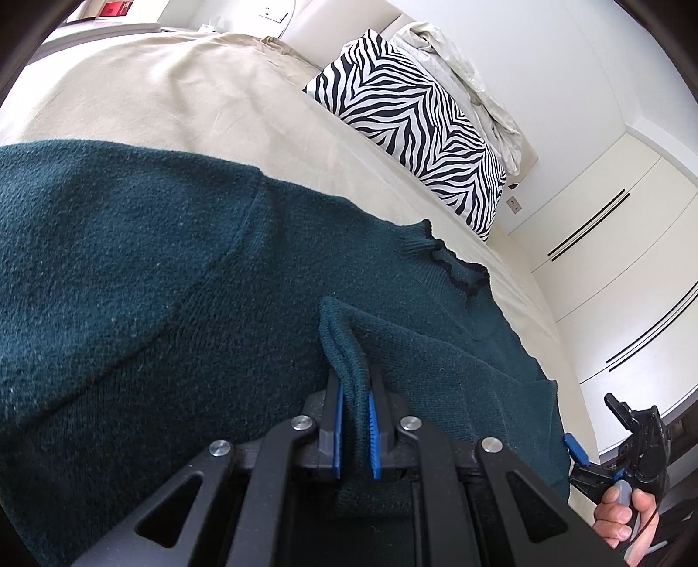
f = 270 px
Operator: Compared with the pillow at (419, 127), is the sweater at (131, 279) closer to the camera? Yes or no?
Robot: Yes
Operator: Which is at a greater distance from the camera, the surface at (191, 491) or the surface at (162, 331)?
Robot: The surface at (162, 331), it's more distant.
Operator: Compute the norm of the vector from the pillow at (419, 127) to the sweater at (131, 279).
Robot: Roughly 60.2 centimeters.
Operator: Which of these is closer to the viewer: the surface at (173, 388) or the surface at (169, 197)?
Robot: The surface at (173, 388) sits closer.
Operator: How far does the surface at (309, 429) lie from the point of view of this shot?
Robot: I'd estimate 7.4 centimeters.
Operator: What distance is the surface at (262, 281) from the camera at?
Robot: Roughly 10.9 centimeters.
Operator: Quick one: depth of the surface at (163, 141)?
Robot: Somewhere near 10.8 centimeters.
